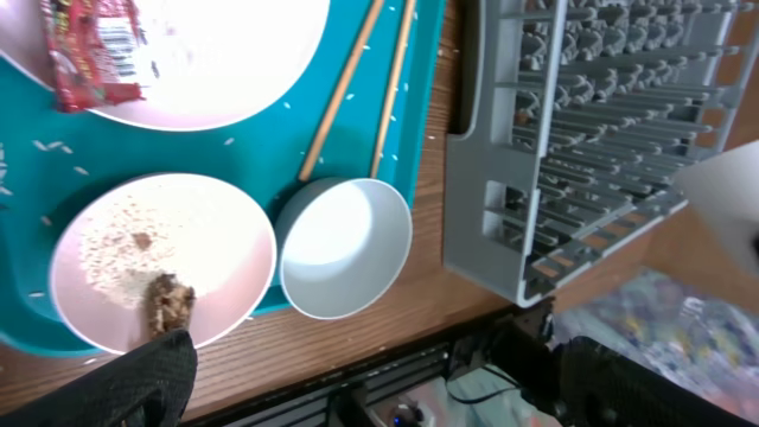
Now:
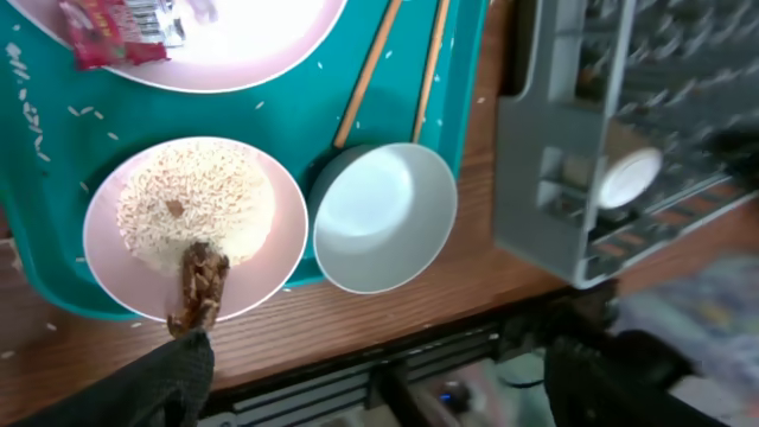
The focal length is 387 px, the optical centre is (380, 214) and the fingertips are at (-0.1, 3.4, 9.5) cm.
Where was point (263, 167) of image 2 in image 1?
[231, 199]
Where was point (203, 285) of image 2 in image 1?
[170, 316]
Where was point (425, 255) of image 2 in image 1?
[383, 280]
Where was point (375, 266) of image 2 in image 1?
[336, 292]
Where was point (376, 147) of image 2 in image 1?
[339, 182]
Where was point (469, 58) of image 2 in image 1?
[421, 100]
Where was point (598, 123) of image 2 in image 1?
[532, 161]
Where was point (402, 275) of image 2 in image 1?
[362, 300]
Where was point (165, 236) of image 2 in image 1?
[131, 269]
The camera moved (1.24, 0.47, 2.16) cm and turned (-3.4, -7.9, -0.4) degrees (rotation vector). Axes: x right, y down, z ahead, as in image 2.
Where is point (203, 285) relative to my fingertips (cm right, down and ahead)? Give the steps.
Same point in image 1: (170, 316)
Lens distortion: small
With the camera's turn undone = (170, 316) rotated by (3.4, 7.9, 0.4) degrees = (236, 285)
Shift in x = 236 − 203 = 33 px
Pixels from centre = 236 − 380 = -144 px
Depth = (focal length × move right − pixels from centre × move ahead) ÷ shift = (387 × 1.24 − (-144) × 2.16) ÷ 33 = (479.88 − (-311.04)) ÷ 33 = 790.92 ÷ 33 = 24.0 cm
Right of the camera = (x − centre x) × depth ÷ focal length = (203 − 380) × 24.0 ÷ 387 = -11.0 cm
Down from the camera = (y − centre y) × depth ÷ focal length = (285 − 214) × 24.0 ÷ 387 = 4.4 cm
From the fingertips = (right, down, depth) − fingertips = (-11.0, 4.4, 24.0) − (-0.1, 3.4, 9.5) = (-10.9, 1.0, 14.5) cm
Between the fingers? no
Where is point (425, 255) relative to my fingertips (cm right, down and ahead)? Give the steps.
Same point in image 1: (383, 280)
Lens distortion: small
With the camera's turn undone = (383, 280) rotated by (3.4, 7.9, 0.4) degrees = (436, 257)
Shift in x = 436 − 425 = 11 px
Pixels from centre = 436 − 380 = 56 px
Depth = (focal length × move right − pixels from centre × move ahead) ÷ shift = (387 × 1.24 − 56 × 2.16) ÷ 11 = (479.88 − 120.96) ÷ 11 = 358.92 ÷ 11 = 32.6 cm
Right of the camera = (x − centre x) × depth ÷ focal length = (425 − 380) × 32.6 ÷ 387 = 3.8 cm
Down from the camera = (y − centre y) × depth ÷ focal length = (255 − 214) × 32.6 ÷ 387 = 3.5 cm
From the fingertips = (right, down, depth) − fingertips = (3.8, 3.5, 32.6) − (-0.1, 3.4, 9.5) = (3.9, 0.1, 23.1) cm
Between the fingers? no
